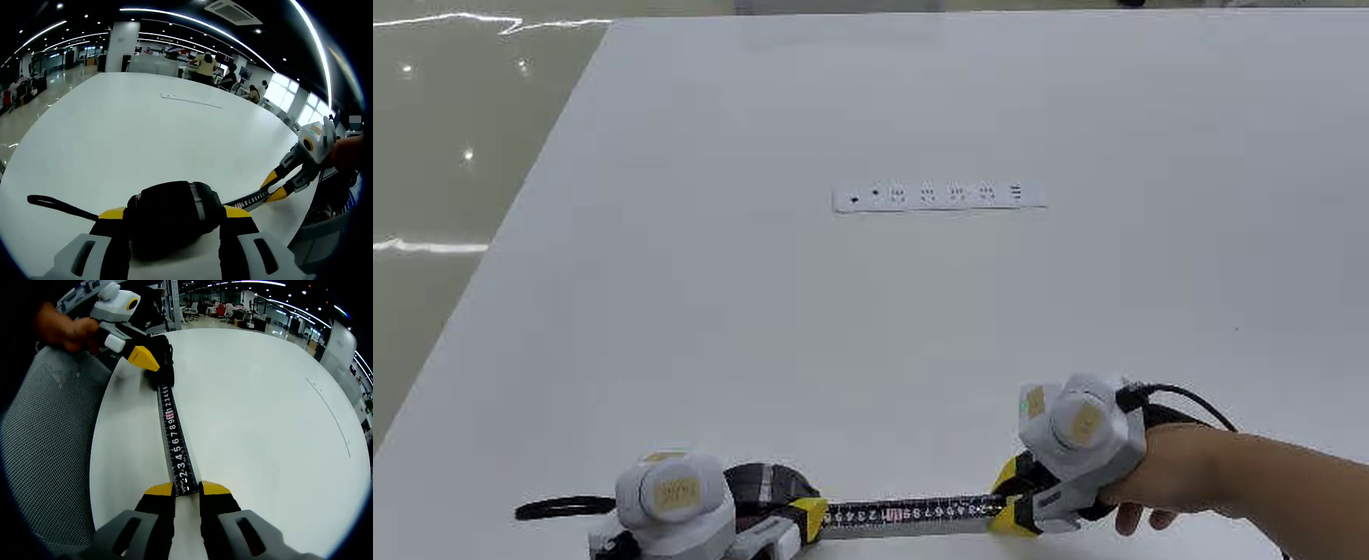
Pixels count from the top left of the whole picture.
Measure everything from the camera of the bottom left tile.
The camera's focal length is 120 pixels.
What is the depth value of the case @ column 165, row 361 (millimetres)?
173
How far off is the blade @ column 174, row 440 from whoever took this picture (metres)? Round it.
0.14
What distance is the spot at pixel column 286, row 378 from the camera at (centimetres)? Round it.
23
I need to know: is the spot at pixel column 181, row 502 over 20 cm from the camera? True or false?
False
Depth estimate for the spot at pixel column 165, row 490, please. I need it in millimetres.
87
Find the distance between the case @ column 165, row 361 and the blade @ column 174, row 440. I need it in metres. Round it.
0.12
